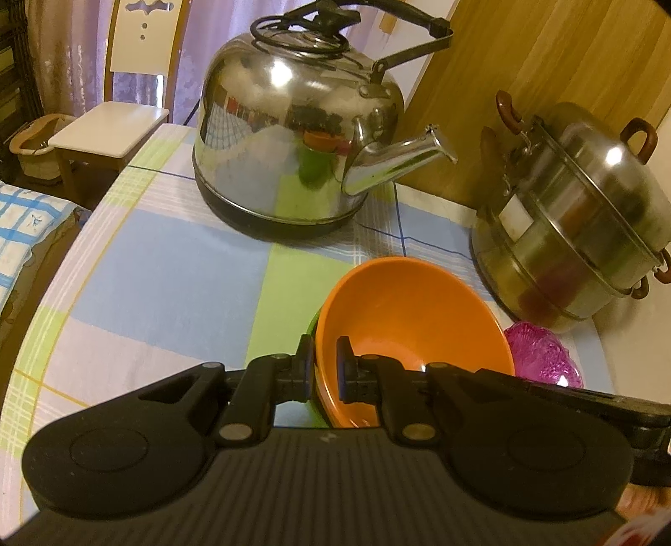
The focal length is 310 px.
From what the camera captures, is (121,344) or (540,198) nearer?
(121,344)

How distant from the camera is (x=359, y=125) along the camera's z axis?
0.849 ft

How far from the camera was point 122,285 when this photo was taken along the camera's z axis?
0.255 metres

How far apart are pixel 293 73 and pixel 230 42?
90 millimetres

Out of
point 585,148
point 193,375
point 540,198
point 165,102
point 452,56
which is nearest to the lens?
point 193,375

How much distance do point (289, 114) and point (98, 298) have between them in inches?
9.66

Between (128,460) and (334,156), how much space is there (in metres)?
0.272

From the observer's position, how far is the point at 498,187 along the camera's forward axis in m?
0.388

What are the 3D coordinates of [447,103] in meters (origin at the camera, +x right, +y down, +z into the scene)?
(0.177, -0.240, 0.397)

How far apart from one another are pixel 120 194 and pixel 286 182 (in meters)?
0.218

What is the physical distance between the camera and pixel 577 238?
27.4cm

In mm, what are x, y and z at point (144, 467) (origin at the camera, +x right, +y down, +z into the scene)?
(-35, 38, 42)

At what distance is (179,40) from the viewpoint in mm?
893

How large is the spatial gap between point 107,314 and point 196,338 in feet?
0.302

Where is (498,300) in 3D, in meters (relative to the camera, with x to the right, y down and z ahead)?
(0.247, 0.052, 0.407)

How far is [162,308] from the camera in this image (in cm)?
25.8

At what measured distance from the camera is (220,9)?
869 millimetres

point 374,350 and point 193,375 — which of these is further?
point 374,350

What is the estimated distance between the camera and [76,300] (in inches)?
8.93

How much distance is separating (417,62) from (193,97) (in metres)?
1.167

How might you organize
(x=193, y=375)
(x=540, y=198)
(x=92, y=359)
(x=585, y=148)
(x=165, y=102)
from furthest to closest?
(x=165, y=102) > (x=540, y=198) > (x=585, y=148) > (x=92, y=359) > (x=193, y=375)

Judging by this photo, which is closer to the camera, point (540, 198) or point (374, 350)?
point (374, 350)

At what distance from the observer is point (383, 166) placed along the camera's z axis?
261 mm
